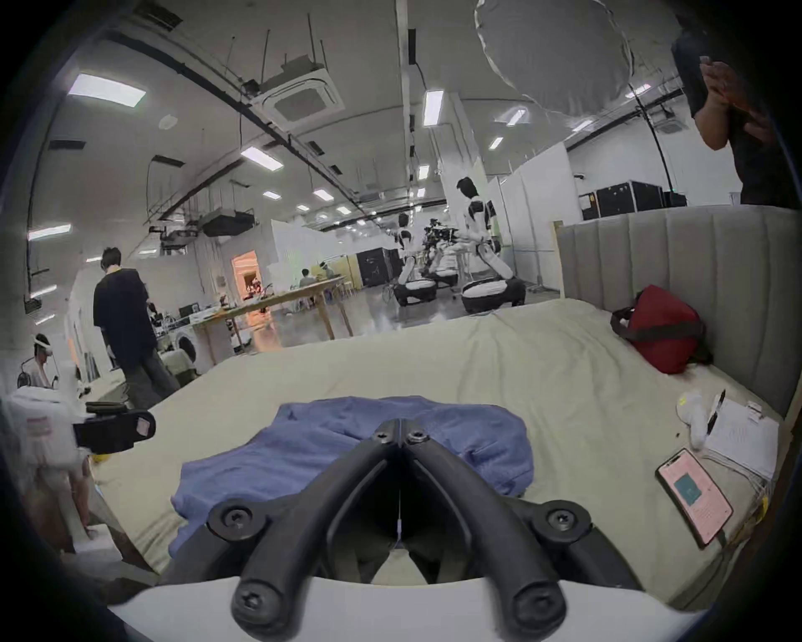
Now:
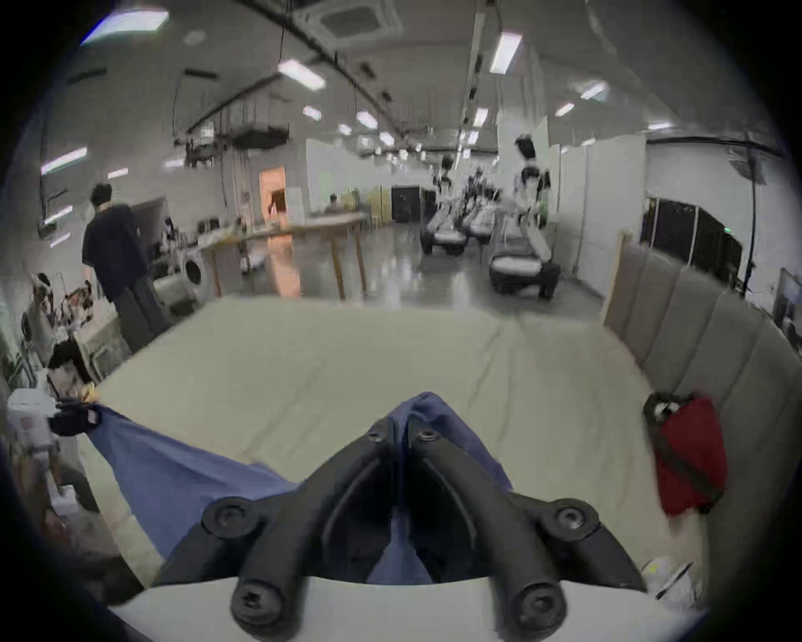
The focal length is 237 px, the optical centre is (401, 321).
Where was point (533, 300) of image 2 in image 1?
hidden
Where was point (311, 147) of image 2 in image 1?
[276, 228]
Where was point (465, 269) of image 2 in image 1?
[441, 309]
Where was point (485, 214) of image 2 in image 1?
[448, 259]
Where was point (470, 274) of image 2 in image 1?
[446, 311]
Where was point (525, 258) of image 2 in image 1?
[491, 281]
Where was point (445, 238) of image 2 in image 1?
[416, 287]
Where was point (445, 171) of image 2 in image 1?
[403, 227]
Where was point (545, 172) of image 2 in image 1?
[488, 203]
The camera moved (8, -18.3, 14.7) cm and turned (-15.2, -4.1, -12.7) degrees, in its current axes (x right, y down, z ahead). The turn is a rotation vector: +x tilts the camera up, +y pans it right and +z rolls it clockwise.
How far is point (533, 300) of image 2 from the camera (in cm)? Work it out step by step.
Same point in image 1: hidden, so can't triangulate
Depth by eye: about 208.3 cm
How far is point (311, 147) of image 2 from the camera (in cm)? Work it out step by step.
Same point in image 1: (276, 228)
Lens distortion: too large to triangulate
Depth by eye: about 538.9 cm
